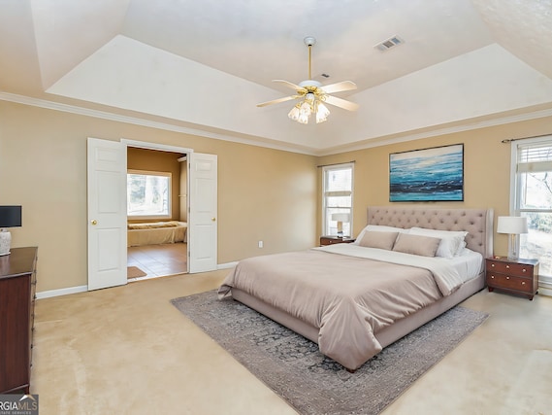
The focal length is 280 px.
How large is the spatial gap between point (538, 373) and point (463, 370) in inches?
21.7

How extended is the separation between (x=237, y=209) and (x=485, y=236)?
422cm

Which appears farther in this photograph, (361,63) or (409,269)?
(361,63)

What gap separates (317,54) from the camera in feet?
11.8

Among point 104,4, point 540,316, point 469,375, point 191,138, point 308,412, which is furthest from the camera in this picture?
point 191,138

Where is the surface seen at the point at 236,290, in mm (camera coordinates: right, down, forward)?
(-497, 1042, 3617)

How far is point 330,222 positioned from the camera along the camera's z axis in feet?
22.7

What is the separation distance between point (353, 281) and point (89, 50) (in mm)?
3740

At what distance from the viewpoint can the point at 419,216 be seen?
16.0ft

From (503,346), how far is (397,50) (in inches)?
133

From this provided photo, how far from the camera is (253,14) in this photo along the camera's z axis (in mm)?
2874

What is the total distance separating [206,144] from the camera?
525 centimetres

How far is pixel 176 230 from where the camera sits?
8.83m

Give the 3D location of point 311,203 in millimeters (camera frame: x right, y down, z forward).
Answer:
(895, -98, 6969)

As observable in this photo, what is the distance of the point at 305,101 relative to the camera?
2.96 metres

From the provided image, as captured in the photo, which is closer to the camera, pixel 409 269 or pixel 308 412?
pixel 308 412

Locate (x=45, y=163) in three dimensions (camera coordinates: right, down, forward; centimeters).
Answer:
(-304, -58, 388)

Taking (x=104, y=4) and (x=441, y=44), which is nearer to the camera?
(x=104, y=4)

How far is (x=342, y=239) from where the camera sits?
225 inches

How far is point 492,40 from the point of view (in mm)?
3191

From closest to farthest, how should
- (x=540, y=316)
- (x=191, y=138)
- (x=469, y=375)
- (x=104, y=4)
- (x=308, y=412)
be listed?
(x=308, y=412)
(x=469, y=375)
(x=104, y=4)
(x=540, y=316)
(x=191, y=138)

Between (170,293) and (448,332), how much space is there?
3.43 metres

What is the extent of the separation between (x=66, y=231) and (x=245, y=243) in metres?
2.93
